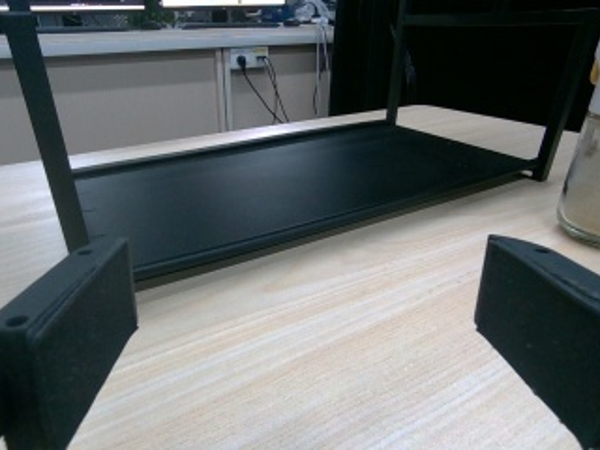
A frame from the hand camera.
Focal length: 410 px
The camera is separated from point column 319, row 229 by 0.34 m.
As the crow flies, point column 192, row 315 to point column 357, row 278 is 0.12 m.
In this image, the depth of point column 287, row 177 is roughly 0.46 m.
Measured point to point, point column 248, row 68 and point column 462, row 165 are 1.41 m apart.
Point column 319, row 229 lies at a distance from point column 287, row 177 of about 0.13 m.
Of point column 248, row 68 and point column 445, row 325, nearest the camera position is point column 445, row 325.
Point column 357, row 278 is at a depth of 0.30 m.
